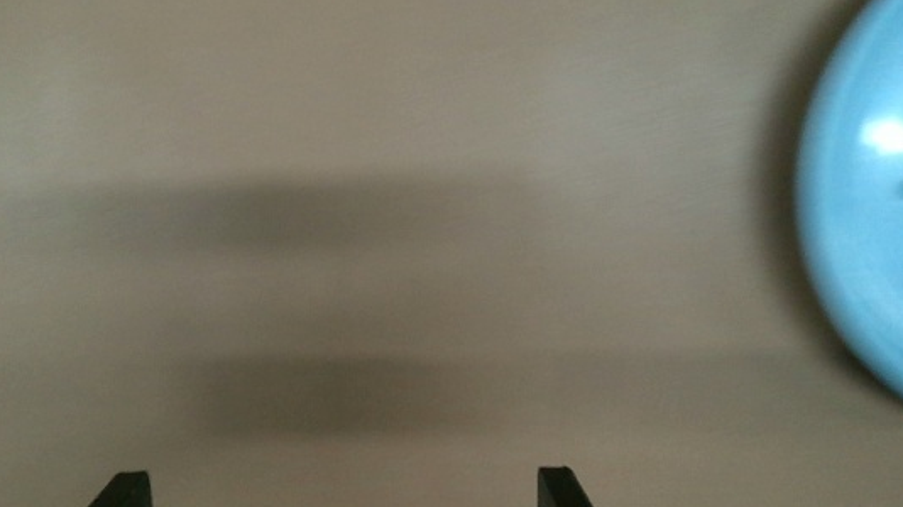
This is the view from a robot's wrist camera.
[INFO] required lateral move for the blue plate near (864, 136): Right
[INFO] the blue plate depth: 9.4 inches
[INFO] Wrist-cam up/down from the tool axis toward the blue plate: Up
